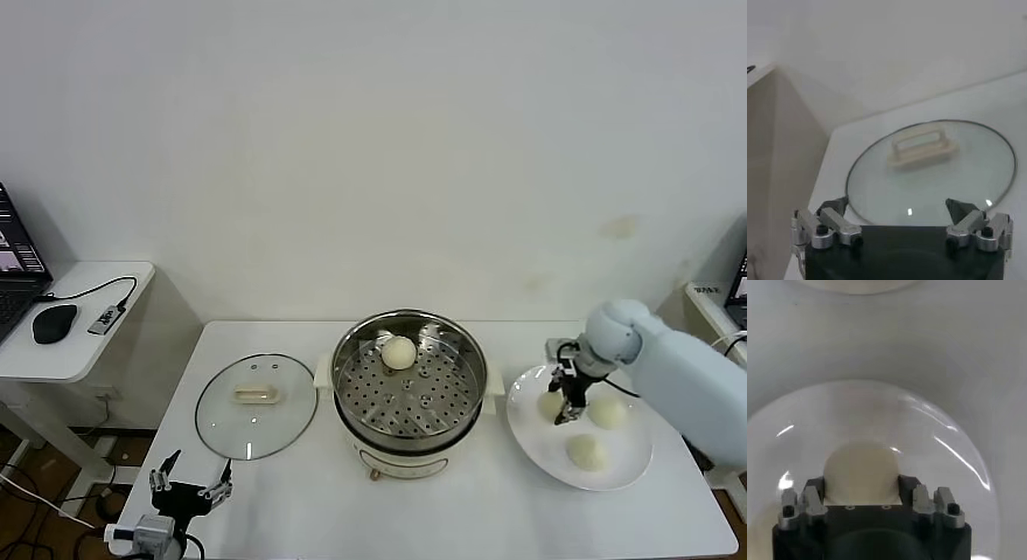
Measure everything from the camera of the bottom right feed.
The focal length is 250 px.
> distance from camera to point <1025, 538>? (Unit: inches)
12.2 inches, roughly.
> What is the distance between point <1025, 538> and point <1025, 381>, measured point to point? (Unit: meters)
They're about 0.181 meters apart.
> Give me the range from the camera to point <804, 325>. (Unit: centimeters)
It's roughly 25.1 centimeters from the lens.
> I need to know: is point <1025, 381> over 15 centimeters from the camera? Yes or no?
Yes
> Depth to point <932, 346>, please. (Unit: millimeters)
Looks like 280 millimeters.
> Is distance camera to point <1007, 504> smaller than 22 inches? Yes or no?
Yes
